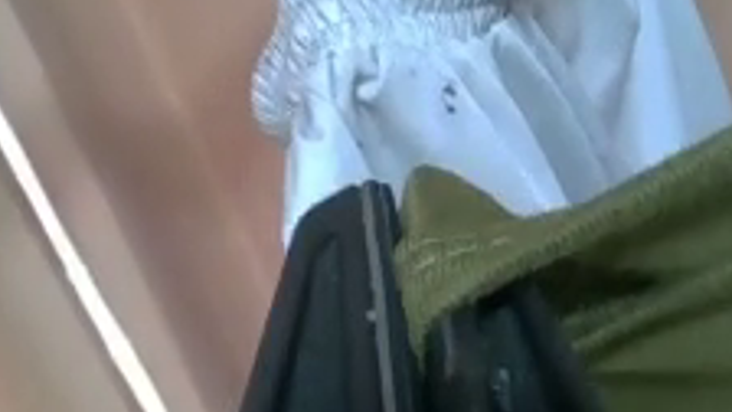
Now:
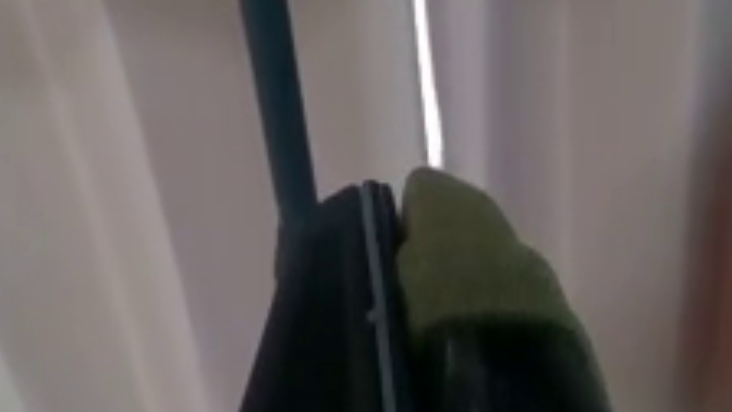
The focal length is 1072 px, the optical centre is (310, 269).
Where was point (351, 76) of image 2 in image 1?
[23, 355]
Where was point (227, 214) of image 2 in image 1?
out of view
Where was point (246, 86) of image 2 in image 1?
out of view
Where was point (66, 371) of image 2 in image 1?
out of view
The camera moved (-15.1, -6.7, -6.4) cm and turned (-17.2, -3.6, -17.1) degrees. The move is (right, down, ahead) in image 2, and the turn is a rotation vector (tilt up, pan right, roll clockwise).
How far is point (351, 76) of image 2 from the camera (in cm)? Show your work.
Same point in image 1: (23, 355)
Lens distortion: small
Without the rotation = (23, 355) rotated by (17.2, 3.6, 17.1) degrees = (121, -46)
Shift in x = 121 - 351 = -230 px
Pixels from centre = 121 - 310 = -189 px
Depth = (focal length * move right - pixels from centre * move ahead) / shift = (1072 * (-15.1) - (-189) * (-6.4)) / (-230) = (-16187.2 - 1209.6) / (-230) = -17396.8 / (-230) = 75.6 cm
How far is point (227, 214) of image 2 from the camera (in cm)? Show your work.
Same point in image 1: out of view, so can't triangulate
Estimated depth: about 81.3 cm
